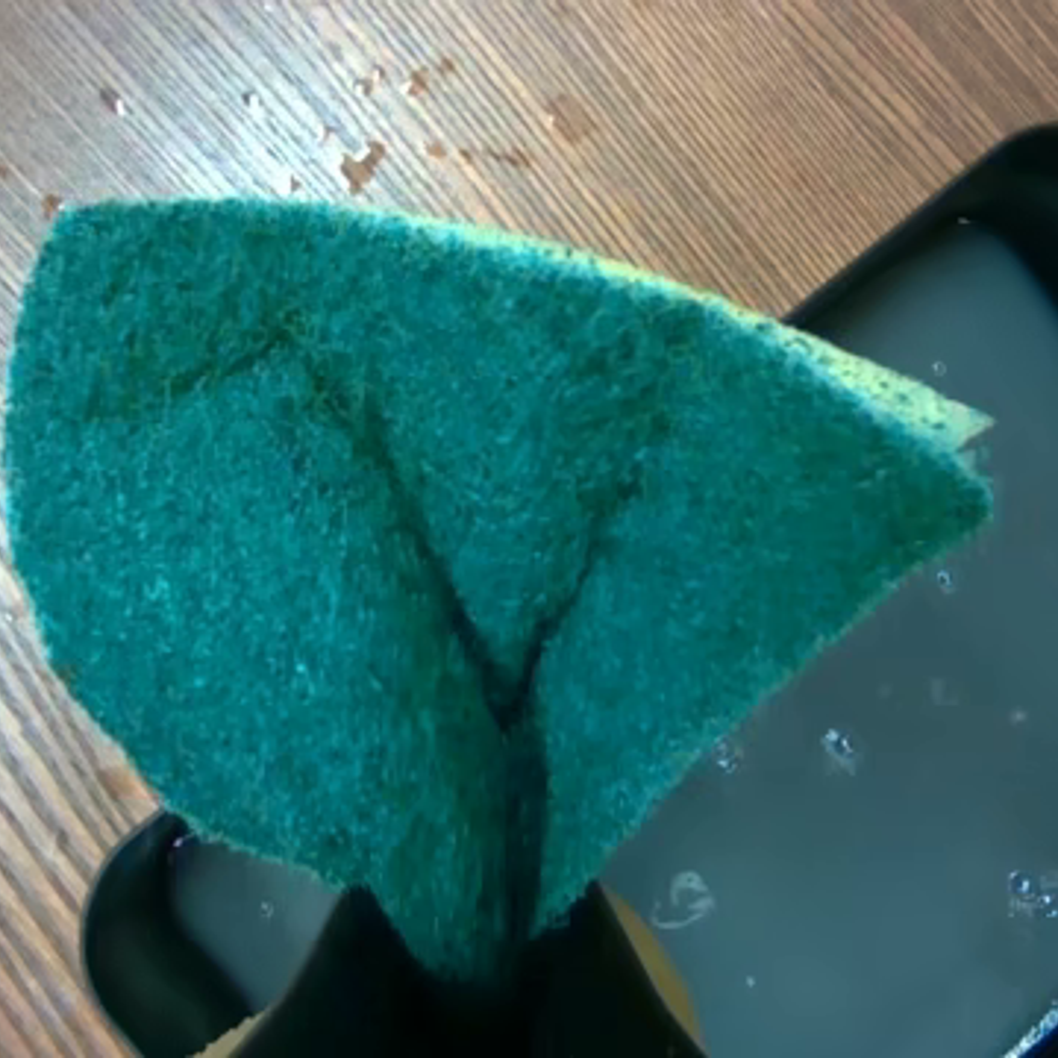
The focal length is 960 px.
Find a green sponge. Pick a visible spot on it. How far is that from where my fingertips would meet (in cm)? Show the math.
Where the fingertips would meet: pixel (467, 869), depth ≈ 9.5 cm
Green sponge: pixel (459, 504), depth ≈ 7.8 cm
Forward = object depth − fingertip depth = 7.8 − 9.5 = -1.7 cm
Right of the fingertips ≈ 0.0 cm
Down from the fingertips ≈ -3.6 cm
Total distance = √(forward² + right² + down²) = √((-1.7)² + 0.0² + (-3.6)²) = 4.0 cm
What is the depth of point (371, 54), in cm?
22.6
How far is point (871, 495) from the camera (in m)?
0.066
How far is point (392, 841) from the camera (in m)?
0.077
